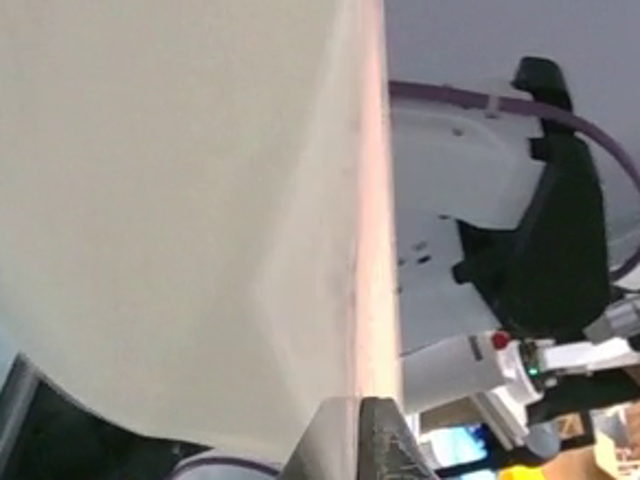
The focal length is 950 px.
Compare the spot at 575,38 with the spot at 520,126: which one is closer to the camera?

spot at 520,126

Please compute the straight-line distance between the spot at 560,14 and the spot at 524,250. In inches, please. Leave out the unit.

14.8

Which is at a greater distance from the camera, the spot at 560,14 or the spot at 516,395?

spot at 516,395

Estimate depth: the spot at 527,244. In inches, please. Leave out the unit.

18.0

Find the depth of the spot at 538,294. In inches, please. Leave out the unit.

18.9

